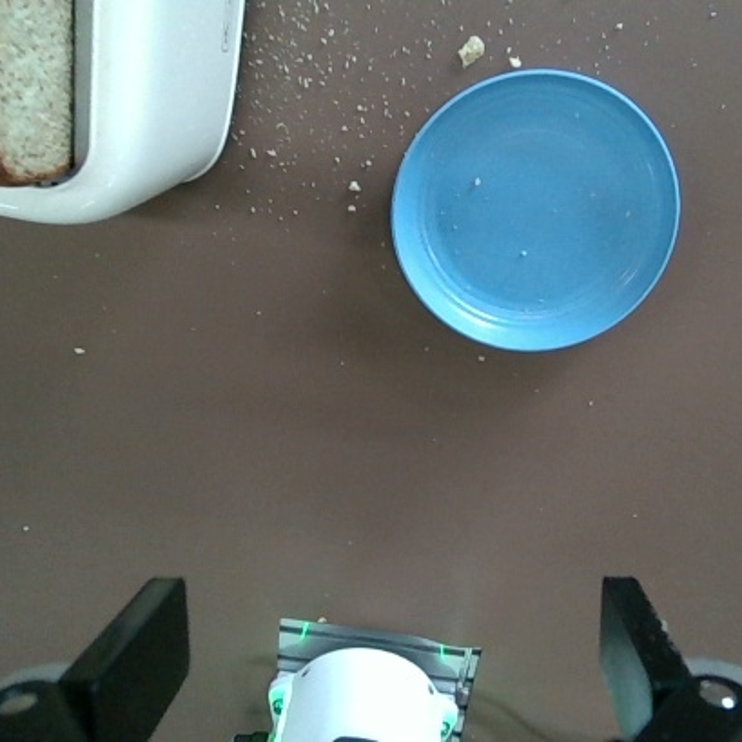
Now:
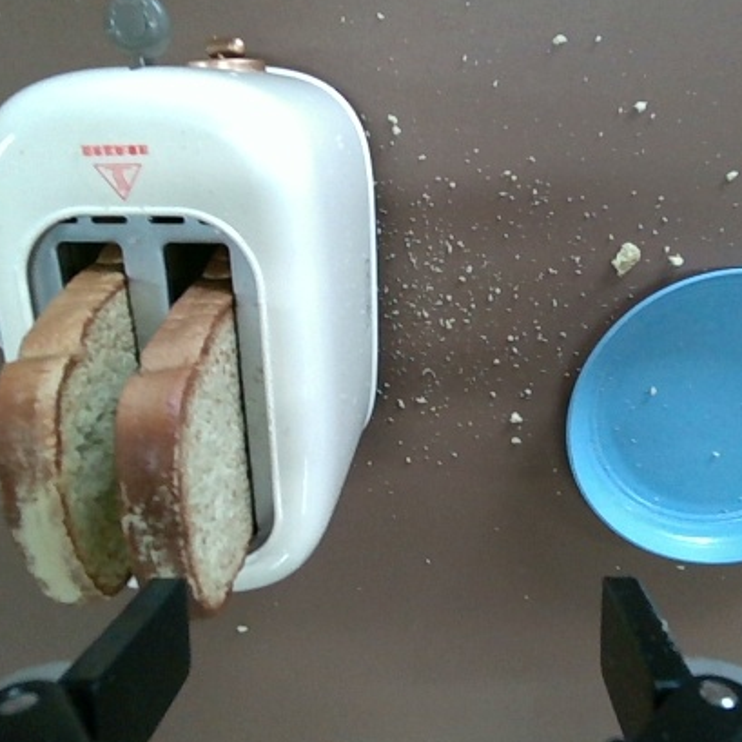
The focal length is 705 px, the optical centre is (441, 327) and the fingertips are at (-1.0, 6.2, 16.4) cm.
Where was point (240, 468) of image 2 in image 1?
[61, 91]
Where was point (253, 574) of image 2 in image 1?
[62, 202]
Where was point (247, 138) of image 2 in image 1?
out of view
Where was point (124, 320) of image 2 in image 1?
out of view
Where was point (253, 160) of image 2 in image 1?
out of view
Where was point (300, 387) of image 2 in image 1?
[127, 28]
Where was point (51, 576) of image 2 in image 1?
out of view
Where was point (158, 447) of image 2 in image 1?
out of view
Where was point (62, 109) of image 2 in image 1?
out of view
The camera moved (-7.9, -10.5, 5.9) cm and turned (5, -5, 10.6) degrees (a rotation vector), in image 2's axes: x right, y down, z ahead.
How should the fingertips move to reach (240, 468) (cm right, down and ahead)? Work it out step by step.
Match in image 1: (61, 91)
Lens distortion: small
Without the rotation = (61, 91) rotated by (-5, 5, -10.6) degrees = (115, 229)
Disparity in y = 229 - 468 = -239 px
Pixels from centre = 229 - 327 = -98 px
Depth = (focal length × move down - pixels from centre × move ahead) / disparity = (705 × (-10.5) - (-98) × 5.9) / (-239) = (-7402.5 - (-578.2)) / (-239) = -6824.3 / (-239) = 28.6 cm
Right of the camera = (x - centre x) × depth / focal length = (240 - 441) × 28.6 / 705 = -8.2 cm
Down from the camera = (y - centre y) × depth / focal length = (468 - 327) × 28.6 / 705 = 5.7 cm
From the fingertips = (right, down, depth) - fingertips = (-8.2, 5.7, 28.6) - (-1.0, 6.2, 16.4) = (-7.2, -0.5, 12.2) cm
If I closed now, would that point be between the fingertips? no
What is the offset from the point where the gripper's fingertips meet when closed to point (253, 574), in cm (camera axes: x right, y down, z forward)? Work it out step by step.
Match in image 1: (62, 202)
Lens distortion: small
Without the rotation = (62, 202) rotated by (-5, 5, -10.6) degrees = (130, 331)
Disparity in y = 331 - 574 = -243 px
Pixels from centre = 331 - 327 = 4 px
Depth = (focal length × move down - pixels from centre × move ahead) / disparity = (705 × (-10.5) - 4 × 5.9) / (-243) = (-7402.5 - 23.6) / (-243) = -7426.1 / (-243) = 30.6 cm
Right of the camera = (x - centre x) × depth / focal length = (253 - 441) × 30.6 / 705 = -8.2 cm
Down from the camera = (y - centre y) × depth / focal length = (574 - 327) × 30.6 / 705 = 10.7 cm
From the fingertips = (right, down, depth) - fingertips = (-8.2, 10.7, 30.6) - (-1.0, 6.2, 16.4) = (-7.2, 4.5, 14.2) cm
If I closed now, would that point be between the fingertips? no
